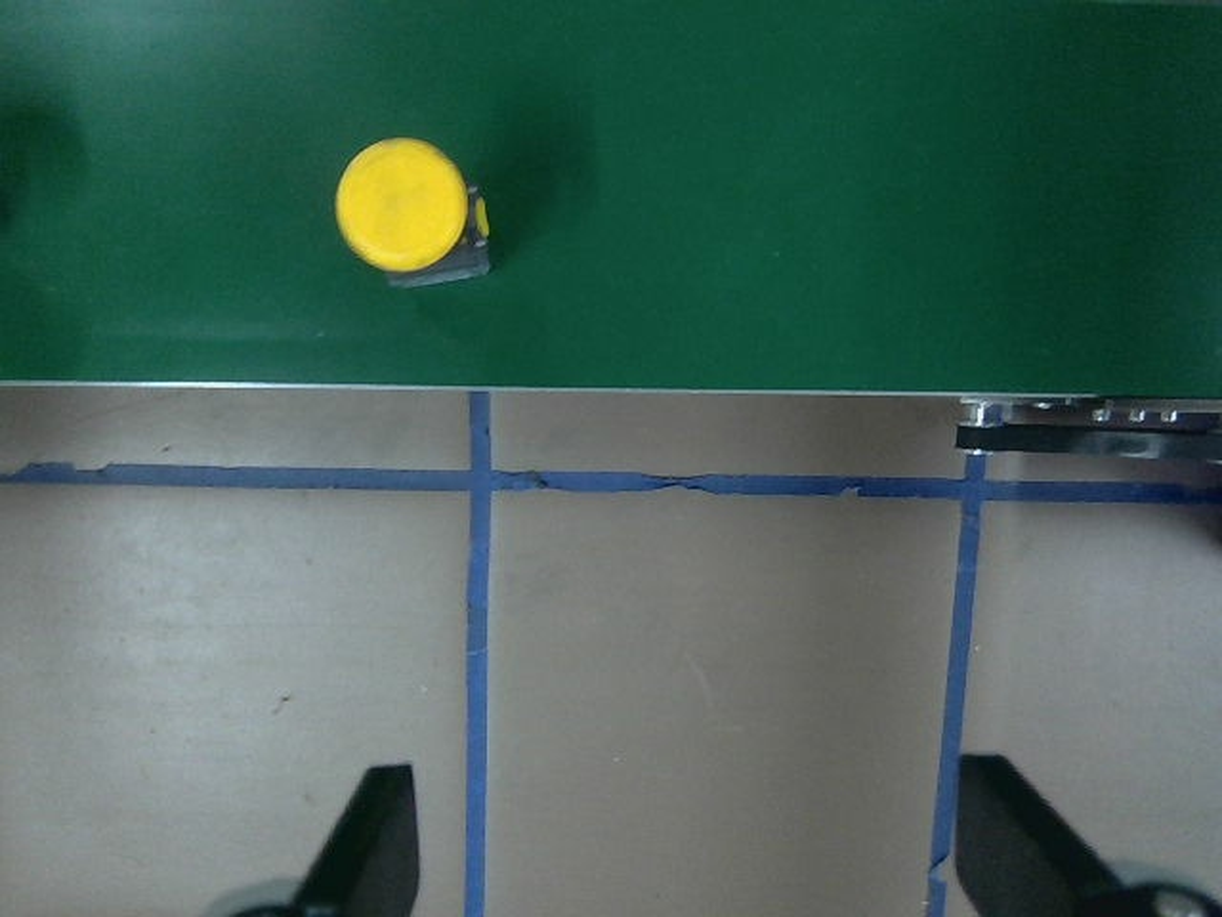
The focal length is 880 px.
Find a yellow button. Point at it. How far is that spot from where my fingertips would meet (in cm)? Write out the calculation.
Where the fingertips would meet: at (682, 784), depth ≈ 16.0 cm
Yellow button: at (401, 199), depth ≈ 27.2 cm
Forward = object depth − fingertip depth = 27.2 − 16.0 = 11.2 cm
Right of the fingertips ≈ -7.9 cm
Down from the fingertips ≈ -13.8 cm
Straight-line distance = √(forward² + right² + down²) = √(11.2² + (-7.9)² + (-13.8)²) = 19.4 cm
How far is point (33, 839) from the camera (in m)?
0.436
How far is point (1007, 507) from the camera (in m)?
0.429
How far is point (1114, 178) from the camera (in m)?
0.341
